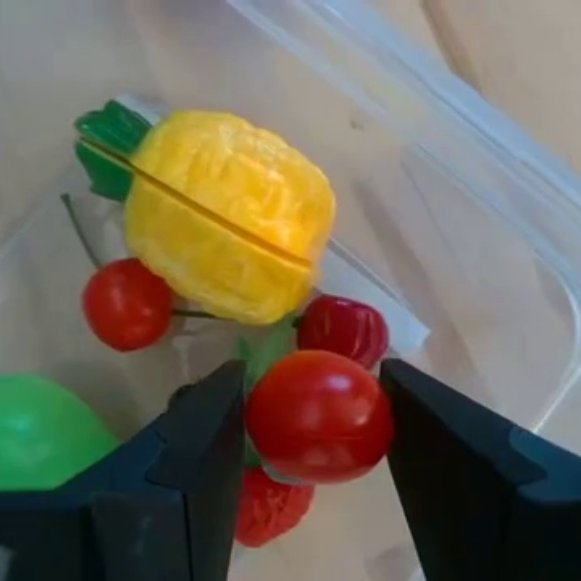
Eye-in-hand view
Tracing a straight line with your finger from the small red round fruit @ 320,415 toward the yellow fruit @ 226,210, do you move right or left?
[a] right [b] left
b
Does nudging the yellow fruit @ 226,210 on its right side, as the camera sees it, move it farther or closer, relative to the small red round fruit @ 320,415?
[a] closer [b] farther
b
